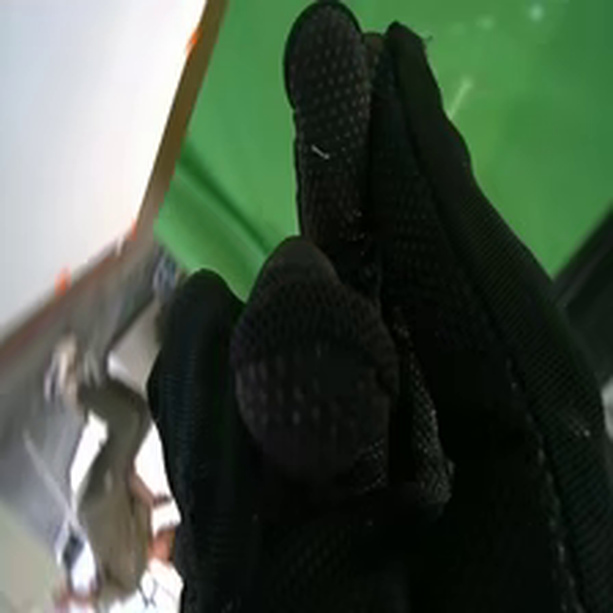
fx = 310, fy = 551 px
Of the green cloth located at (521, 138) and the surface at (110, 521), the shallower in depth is the green cloth located at (521, 138).
